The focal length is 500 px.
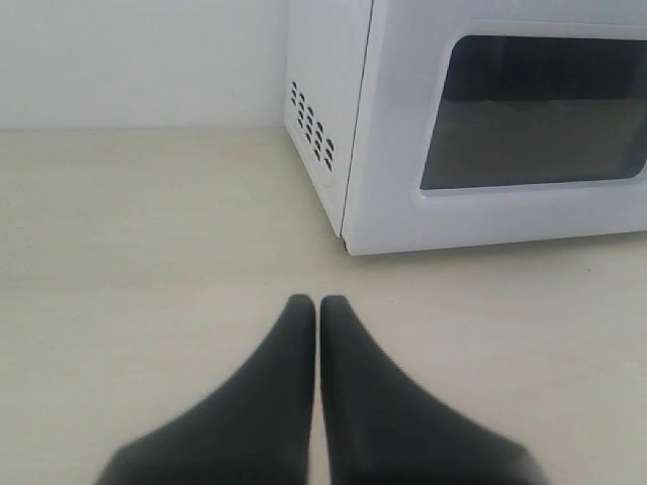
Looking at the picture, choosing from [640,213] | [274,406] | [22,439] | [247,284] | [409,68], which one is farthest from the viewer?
[640,213]

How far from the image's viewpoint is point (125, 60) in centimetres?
56.2

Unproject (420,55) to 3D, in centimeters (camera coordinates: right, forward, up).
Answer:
(6.4, 32.7, 10.8)

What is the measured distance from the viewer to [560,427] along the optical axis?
1.016 ft

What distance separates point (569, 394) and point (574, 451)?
43mm

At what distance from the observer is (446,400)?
1.047ft

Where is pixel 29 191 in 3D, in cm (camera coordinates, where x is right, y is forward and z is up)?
(-28.1, 48.3, 2.7)

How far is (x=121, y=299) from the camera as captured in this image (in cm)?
37.4

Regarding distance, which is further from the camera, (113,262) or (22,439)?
(113,262)

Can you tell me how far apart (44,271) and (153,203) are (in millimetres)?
120

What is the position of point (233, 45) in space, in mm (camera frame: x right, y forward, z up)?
(-103, 582, 203)

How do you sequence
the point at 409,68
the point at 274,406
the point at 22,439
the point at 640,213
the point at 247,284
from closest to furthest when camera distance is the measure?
the point at 274,406 < the point at 22,439 < the point at 409,68 < the point at 247,284 < the point at 640,213

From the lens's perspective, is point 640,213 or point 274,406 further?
point 640,213

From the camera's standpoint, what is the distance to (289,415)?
0.065 m

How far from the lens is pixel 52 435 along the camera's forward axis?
280 millimetres

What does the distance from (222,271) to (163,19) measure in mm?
309

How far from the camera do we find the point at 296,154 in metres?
0.601

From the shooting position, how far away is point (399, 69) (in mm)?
329

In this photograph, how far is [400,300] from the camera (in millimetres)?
395

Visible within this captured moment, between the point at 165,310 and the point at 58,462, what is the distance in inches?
4.74

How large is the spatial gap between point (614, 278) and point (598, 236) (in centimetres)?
6.8

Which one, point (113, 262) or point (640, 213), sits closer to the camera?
point (113, 262)

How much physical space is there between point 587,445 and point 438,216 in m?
0.188
